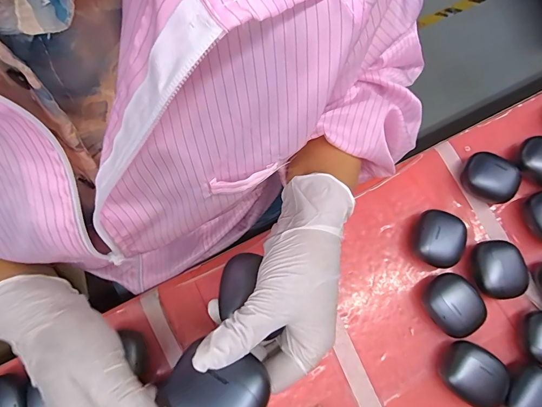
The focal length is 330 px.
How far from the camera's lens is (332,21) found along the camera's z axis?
0.151m

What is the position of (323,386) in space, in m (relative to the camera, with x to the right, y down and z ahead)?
(0.050, 0.175, 0.318)

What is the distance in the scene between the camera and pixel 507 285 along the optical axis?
0.321 m

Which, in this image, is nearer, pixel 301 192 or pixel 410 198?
pixel 301 192

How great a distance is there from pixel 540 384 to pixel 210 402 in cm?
31.0

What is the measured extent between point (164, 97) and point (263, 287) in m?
0.120

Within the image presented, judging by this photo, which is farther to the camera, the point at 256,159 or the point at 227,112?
the point at 256,159

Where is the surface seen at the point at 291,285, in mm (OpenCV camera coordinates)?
(12, 49, 197)

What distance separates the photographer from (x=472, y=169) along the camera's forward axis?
36.4cm

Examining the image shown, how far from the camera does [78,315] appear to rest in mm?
210

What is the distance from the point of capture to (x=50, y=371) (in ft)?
0.639

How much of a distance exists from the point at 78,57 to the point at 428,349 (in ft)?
1.220

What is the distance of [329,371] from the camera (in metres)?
0.322

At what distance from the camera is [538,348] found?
0.313m

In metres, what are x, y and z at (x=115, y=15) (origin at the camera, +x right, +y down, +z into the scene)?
(-0.069, -0.084, 0.148)

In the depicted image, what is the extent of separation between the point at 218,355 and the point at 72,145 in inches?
5.52

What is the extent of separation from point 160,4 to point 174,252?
0.296 metres

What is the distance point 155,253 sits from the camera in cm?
37.8

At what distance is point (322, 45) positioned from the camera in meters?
0.156

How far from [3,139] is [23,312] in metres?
0.111

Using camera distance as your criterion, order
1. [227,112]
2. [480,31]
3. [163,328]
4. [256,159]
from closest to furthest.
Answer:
[227,112], [256,159], [163,328], [480,31]

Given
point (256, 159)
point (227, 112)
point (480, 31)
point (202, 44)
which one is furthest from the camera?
point (480, 31)

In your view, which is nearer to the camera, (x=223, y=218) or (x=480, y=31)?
(x=223, y=218)
